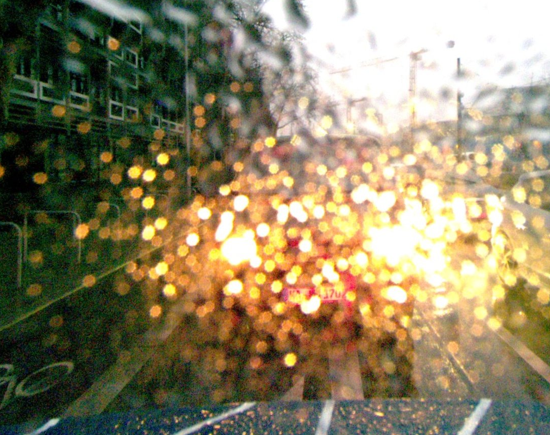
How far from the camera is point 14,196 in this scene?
23.1 metres

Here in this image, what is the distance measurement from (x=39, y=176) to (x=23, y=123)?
436 cm

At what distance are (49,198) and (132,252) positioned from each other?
47.2 feet

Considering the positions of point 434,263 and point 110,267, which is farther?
point 434,263

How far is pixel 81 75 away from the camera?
92.6ft

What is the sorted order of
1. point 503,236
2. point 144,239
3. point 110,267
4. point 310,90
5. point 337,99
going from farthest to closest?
point 337,99
point 310,90
point 144,239
point 110,267
point 503,236

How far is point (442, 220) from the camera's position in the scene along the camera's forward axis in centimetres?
945

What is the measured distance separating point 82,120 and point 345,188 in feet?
83.1

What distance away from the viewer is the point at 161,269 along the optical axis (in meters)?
8.08

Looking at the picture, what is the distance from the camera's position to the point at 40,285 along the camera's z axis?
7245 millimetres

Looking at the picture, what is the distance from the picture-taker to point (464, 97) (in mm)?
34662

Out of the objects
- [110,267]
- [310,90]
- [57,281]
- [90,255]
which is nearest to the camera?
[57,281]

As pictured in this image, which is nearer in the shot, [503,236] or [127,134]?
[503,236]

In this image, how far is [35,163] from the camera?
2477cm

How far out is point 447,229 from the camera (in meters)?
9.33

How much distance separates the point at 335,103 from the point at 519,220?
5901 cm

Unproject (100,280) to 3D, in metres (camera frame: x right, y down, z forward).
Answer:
(-2.53, 0.90, 7.46)

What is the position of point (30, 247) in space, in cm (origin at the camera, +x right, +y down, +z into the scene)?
(-492, 55, 1034)

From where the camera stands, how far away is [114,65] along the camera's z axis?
29933mm

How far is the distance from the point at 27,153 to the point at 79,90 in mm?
5594

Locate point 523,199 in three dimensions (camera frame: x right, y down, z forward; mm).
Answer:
(2988, -210, 5158)

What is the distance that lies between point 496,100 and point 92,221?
32.9m

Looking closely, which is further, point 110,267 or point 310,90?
point 310,90
